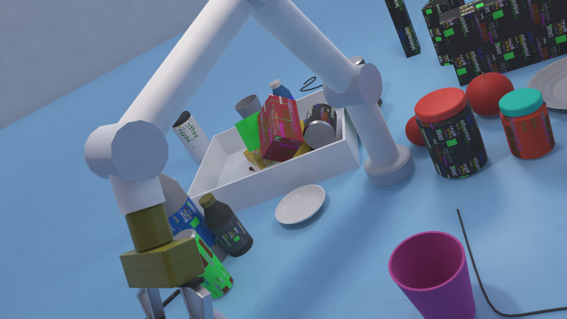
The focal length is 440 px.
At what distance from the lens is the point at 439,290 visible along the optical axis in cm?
48.2

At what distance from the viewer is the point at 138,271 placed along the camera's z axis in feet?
1.700

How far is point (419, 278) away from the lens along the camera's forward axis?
1.879 feet

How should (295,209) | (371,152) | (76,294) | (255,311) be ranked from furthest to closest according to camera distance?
(76,294) → (295,209) → (371,152) → (255,311)

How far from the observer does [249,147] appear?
1.048 m

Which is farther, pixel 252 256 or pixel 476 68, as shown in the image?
pixel 476 68

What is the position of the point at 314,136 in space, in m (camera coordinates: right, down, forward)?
(0.069, -0.052, 0.987)

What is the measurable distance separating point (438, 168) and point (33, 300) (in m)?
1.061

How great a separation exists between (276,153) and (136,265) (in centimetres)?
47.3

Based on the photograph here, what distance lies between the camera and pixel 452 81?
1.012 metres

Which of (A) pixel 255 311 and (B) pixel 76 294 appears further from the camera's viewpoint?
(B) pixel 76 294

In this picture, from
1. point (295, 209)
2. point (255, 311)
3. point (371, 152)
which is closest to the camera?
point (255, 311)

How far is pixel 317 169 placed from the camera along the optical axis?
3.039 feet

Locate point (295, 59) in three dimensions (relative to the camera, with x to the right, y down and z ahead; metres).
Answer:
(0.046, -0.393, 1.728)

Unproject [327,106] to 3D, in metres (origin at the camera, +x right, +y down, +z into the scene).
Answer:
(0.105, -0.127, 1.050)

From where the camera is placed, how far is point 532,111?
653mm

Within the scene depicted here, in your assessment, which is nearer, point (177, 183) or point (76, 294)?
point (177, 183)

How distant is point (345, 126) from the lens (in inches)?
36.50

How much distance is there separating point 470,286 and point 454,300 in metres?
0.034

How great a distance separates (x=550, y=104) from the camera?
0.762 m

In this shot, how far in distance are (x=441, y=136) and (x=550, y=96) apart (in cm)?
25.8

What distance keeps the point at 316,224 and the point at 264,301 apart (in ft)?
0.582

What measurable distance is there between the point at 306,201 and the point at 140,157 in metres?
0.466
